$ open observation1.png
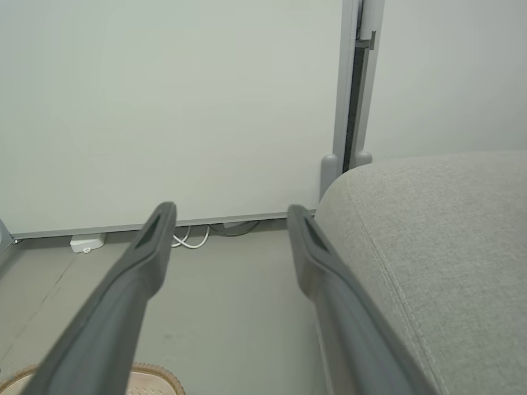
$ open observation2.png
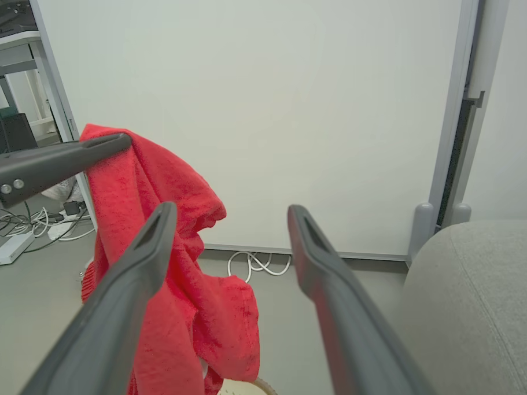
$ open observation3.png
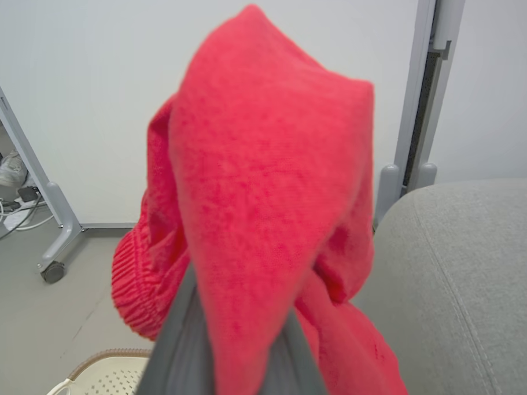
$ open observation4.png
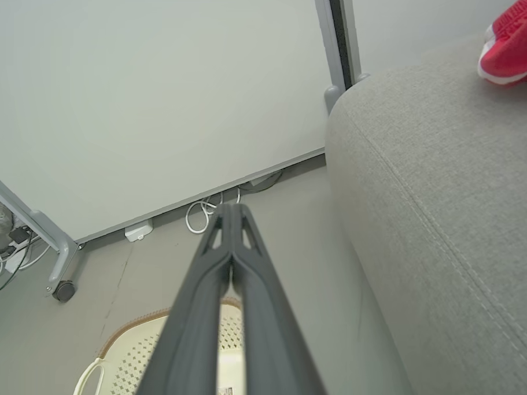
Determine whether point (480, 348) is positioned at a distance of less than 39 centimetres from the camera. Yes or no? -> yes
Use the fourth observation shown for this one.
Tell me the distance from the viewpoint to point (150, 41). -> 58.8 centimetres.
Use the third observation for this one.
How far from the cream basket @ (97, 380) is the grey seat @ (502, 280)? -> Looks like 56.5 centimetres.
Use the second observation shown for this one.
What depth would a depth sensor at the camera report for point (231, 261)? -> The camera is 93.0 centimetres from point (231, 261).
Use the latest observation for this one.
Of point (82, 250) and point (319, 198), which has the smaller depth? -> Point (319, 198).
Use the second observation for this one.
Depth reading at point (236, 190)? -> 78.8 centimetres, roughly.
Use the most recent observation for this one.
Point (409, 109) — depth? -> The depth is 33.1 centimetres.
